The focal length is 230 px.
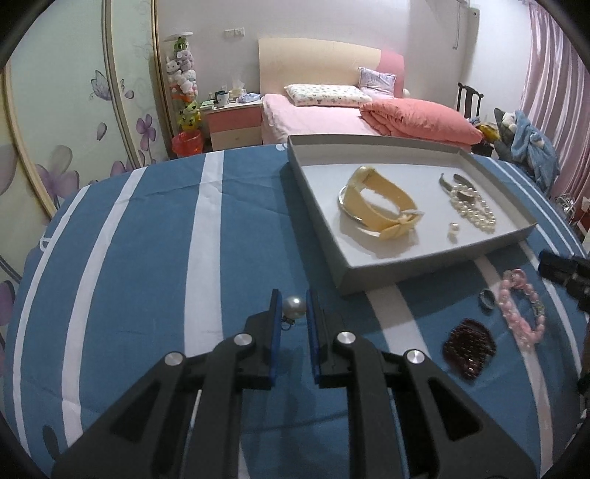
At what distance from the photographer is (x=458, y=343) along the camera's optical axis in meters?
0.12

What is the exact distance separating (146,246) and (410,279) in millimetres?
235

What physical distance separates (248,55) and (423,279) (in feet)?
6.98

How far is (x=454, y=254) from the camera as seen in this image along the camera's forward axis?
147 mm

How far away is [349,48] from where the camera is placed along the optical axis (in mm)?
1486

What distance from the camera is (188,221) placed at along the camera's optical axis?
205 mm

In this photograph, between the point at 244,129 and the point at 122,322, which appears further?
the point at 244,129

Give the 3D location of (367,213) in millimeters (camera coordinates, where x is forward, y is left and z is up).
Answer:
(187, -62, 23)

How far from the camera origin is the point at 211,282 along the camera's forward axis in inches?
6.30

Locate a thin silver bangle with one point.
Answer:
(344, 209)

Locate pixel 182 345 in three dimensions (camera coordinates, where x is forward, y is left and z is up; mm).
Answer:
(125, 74, -69)

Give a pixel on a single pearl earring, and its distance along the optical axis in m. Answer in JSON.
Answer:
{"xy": [294, 307], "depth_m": 0.112}

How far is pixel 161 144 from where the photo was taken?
5.046 feet

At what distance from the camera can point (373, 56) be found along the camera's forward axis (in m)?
1.55

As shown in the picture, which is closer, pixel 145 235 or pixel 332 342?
pixel 332 342

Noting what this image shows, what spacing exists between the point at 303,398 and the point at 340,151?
279 millimetres

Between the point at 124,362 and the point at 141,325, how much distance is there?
34mm

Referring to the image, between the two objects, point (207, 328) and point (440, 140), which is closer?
point (207, 328)

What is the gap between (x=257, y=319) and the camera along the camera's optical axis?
0.305 ft
